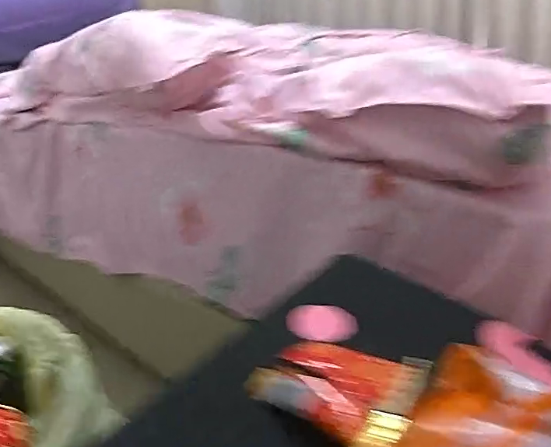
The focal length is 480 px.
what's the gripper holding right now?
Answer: nothing that can be seen
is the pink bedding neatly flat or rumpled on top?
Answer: it's rumpled and bunched up on top.
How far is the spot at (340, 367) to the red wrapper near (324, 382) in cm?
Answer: 1.6 cm.
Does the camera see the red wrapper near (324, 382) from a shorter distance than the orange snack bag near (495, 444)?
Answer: Nope.
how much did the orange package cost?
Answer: can't tell from the photo
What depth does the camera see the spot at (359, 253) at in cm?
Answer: 52.7 cm.
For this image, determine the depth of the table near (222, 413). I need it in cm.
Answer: 26.3 cm.
